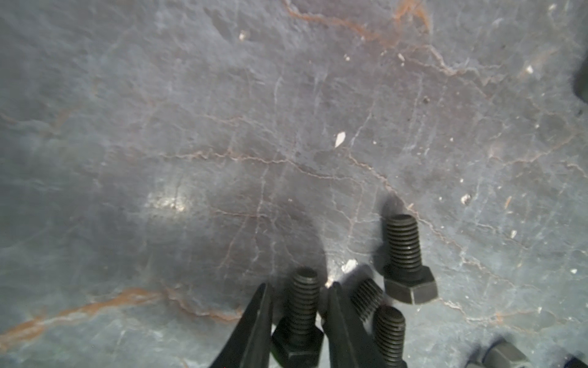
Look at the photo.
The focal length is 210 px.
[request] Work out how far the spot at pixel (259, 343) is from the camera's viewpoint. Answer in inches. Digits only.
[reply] 3.0
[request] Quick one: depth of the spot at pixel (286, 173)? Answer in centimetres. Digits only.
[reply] 8.9
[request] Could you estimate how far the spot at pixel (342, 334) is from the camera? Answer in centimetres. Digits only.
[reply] 6.8
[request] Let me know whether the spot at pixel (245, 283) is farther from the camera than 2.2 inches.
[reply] yes
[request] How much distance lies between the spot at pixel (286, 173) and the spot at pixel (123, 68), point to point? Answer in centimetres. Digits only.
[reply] 6.7
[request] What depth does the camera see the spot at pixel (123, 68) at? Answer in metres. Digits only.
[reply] 0.071
